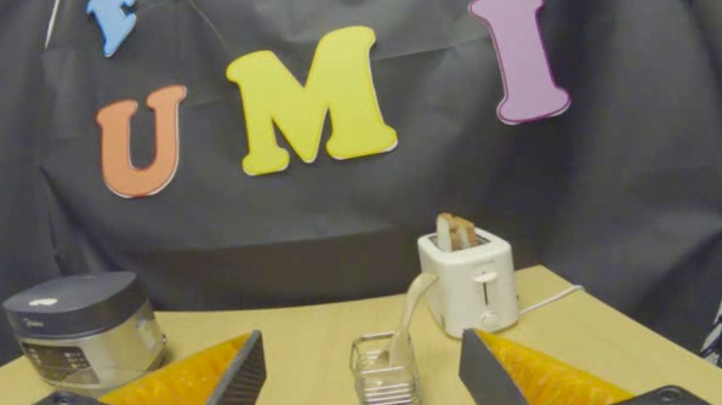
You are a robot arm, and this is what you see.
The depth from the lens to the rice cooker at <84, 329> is 17 inches.
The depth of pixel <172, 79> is 35 inches.
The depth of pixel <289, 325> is 30 inches.
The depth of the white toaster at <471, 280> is 22 inches.
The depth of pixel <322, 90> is 32 inches.
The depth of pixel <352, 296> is 34 inches.
